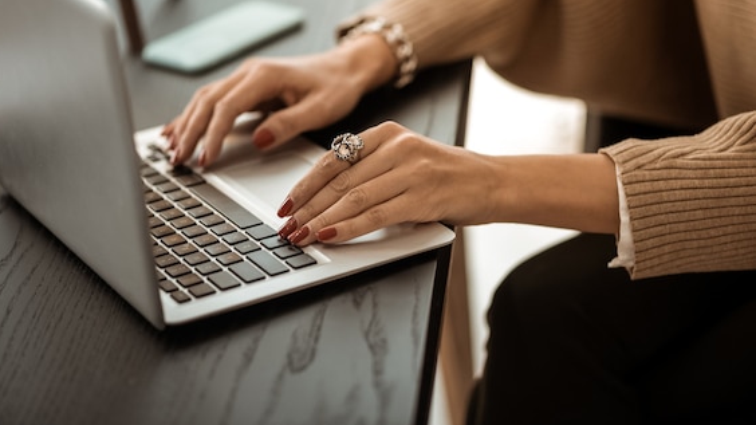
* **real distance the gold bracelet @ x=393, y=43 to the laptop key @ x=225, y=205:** 27.8 cm
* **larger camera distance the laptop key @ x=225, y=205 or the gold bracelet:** the gold bracelet
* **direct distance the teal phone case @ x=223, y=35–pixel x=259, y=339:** 52.2 cm
